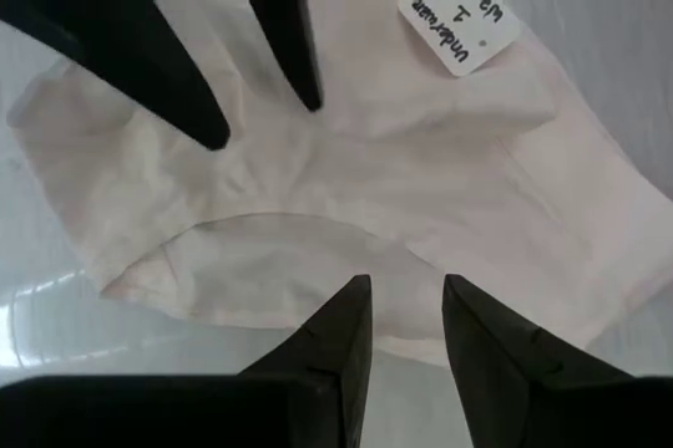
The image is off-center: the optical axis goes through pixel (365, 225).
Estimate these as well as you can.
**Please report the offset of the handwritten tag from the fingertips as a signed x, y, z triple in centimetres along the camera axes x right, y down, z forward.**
(3.4, -10.4, 6.4)

